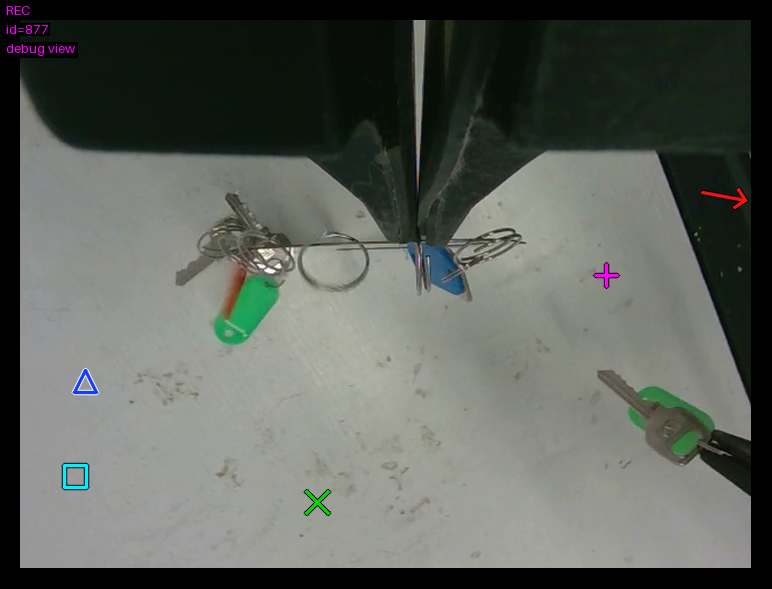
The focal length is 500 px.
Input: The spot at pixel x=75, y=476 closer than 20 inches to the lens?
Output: yes
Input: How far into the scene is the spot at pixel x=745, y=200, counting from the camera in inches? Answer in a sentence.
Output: That's 13.1 inches.
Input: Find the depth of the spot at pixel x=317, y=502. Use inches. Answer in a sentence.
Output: I'd estimate 13.3 inches.
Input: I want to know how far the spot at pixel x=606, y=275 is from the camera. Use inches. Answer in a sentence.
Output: That's 13.1 inches.
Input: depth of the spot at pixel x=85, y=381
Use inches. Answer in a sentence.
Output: The depth is 12.1 inches.
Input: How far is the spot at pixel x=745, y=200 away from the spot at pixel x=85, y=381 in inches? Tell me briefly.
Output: Best guess: 17.8 inches.
